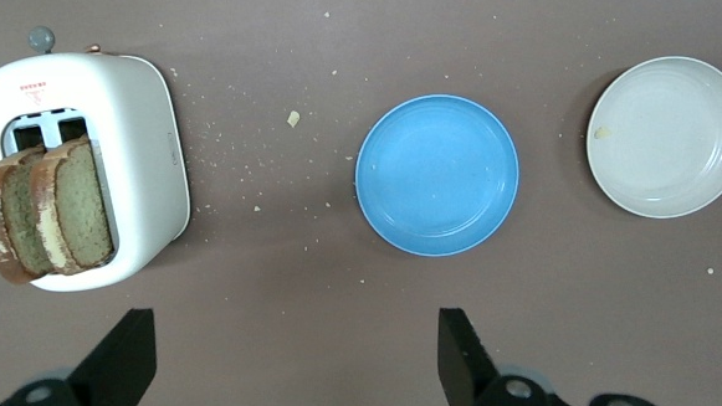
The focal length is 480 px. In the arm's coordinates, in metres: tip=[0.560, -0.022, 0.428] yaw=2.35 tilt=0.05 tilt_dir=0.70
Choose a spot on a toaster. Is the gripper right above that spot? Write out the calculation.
Toaster: at (49, 99)
Going straight down, the gripper lands at: (321, 140)
Offset right in the image ≈ -0.239 m
Offset up in the image ≈ 0.064 m
Image right, in the arm's axes = (cos(yaw), sin(yaw)) = (cos(2.35), sin(2.35)) = (-0.703, 0.711)
Image up, in the arm's axes = (-sin(yaw), cos(yaw)) = (-0.711, -0.703)
Move = offset right * image right + offset up * image up = -0.239 * (-0.703, 0.711) + 0.064 * (-0.711, -0.703) = (0.123, -0.215) m
Goal = tip + move = (0.560, -0.022) + (0.123, -0.215) = (0.683, -0.237) m
Length of the move = sqrt(0.123^2 + (-0.215)^2) = 0.248 m
Lined up (within 0.02 m)? 0.248 >= 0.02, so no
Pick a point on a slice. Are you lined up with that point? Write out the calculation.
Slice: at (5, 215)
Going straight down, the gripper lands at: (321, 140)
Offset right in the image ≈ -0.241 m
Offset up in the image ≈ -0.022 m
Image right, in the arm's axes = (cos(yaw), sin(yaw)) = (cos(2.35), sin(2.35)) = (-0.703, 0.711)
Image up, in the arm's axes = (-sin(yaw), cos(yaw)) = (-0.711, -0.703)
Move = offset right * image right + offset up * image up = -0.241 * (-0.703, 0.711) + (-0.022) * (-0.711, -0.703) = (0.185, -0.156) m
Goal = tip + move = (0.560, -0.022) + (0.185, -0.156) = (0.745, -0.178) m
Length of the move = sqrt(0.185^2 + (-0.156)^2) = 0.242 m
Lined up (within 0.02 m)? 0.242 >= 0.02, so no
